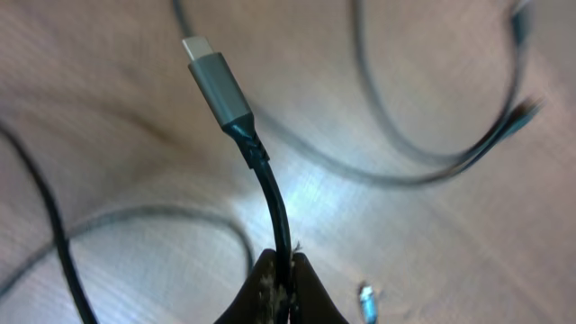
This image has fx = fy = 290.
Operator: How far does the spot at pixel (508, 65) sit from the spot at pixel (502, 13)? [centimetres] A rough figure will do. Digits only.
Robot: 5
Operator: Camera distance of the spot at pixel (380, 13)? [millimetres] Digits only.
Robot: 236
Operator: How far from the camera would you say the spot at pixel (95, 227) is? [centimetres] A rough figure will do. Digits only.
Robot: 21
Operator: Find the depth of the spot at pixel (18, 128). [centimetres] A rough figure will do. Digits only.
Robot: 19
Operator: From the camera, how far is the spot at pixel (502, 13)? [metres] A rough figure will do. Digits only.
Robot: 0.26
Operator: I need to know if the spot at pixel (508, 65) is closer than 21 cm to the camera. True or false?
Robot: false
